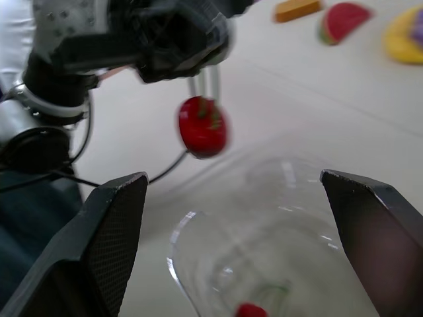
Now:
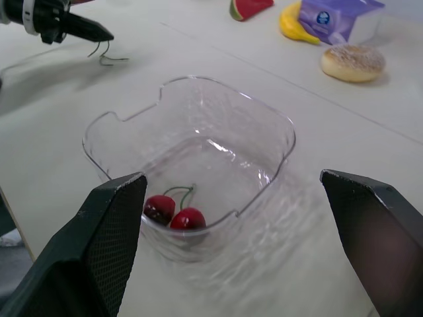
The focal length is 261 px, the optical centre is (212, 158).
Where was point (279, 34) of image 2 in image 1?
[382, 55]
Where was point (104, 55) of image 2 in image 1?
hidden
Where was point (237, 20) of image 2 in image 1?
[329, 45]
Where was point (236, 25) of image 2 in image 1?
[329, 50]
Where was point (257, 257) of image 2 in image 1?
out of view
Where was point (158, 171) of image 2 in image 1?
[246, 258]
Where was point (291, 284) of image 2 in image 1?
out of view
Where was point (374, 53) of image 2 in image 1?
out of view
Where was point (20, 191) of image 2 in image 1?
hidden
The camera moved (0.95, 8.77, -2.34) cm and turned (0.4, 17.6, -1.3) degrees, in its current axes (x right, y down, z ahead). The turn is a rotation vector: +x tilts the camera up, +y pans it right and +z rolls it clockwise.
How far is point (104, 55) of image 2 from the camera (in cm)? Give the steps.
Same point in image 1: hidden, so can't triangulate
Depth ≈ 45.7 cm
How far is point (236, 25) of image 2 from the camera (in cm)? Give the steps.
Same point in image 1: (329, 50)
Lens distortion: small
Corrected for the turn = (329, 50) rotated by (-0.4, -17.6, 1.3) degrees = (244, 63)
Disparity in y = 63 - 25 = 38 px
Pixels from centre = 63 - 158 = -95 px
Depth = (focal length · move down - pixels from centre · move ahead) / disparity = (261 · 8.77 - (-95) · (-2.34)) / 38 = (2288.97 - 222.3) / 38 = 2066.67 / 38 = 54.4 cm
